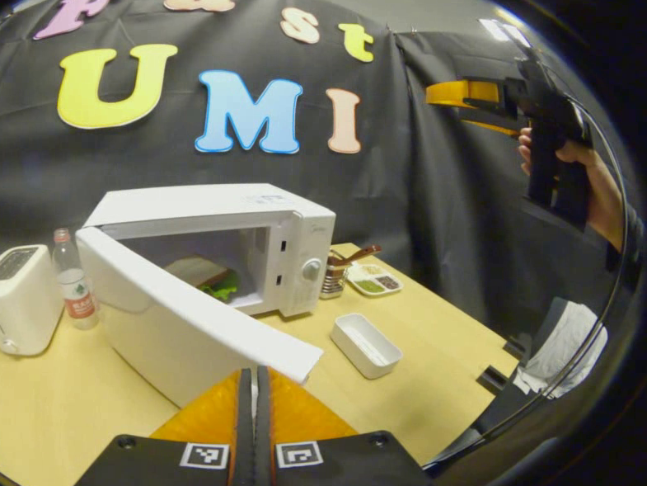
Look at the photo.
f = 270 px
How far is the sectioned dish located at (374, 279) from where the picture was taken in millimetres? Number only.
815
From the camera's point of view, which is nearer: the food located at (211, 278) or the white microwave located at (253, 223)?
white microwave
Under 230 mm from the camera, the spot at pixel (380, 338)? (yes/no)
No
